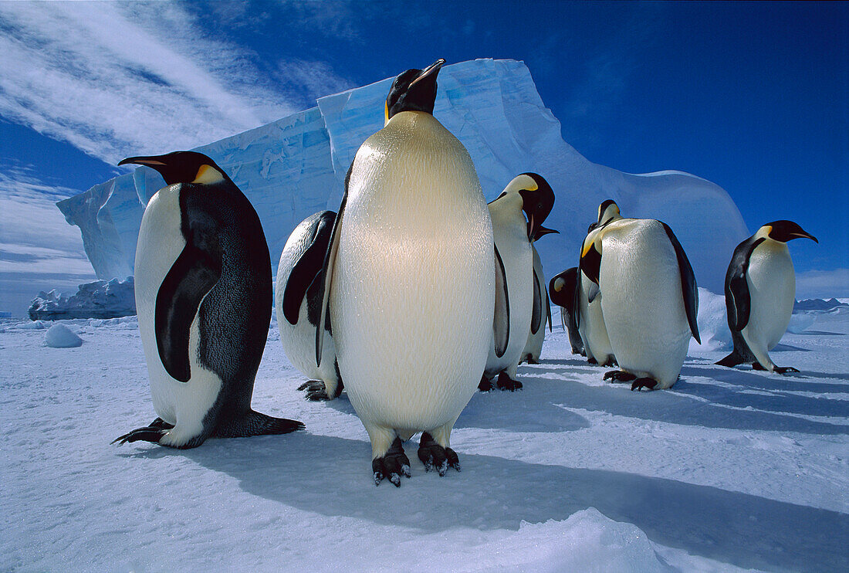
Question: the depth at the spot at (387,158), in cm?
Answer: 141.4 cm

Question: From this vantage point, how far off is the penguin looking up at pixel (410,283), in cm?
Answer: 136.5 cm

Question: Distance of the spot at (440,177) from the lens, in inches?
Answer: 54.7 in

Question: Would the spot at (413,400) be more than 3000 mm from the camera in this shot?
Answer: No

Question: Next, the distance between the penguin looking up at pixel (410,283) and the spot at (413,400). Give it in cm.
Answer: 30.9 cm

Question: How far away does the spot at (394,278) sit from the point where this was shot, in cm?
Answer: 136.8 cm

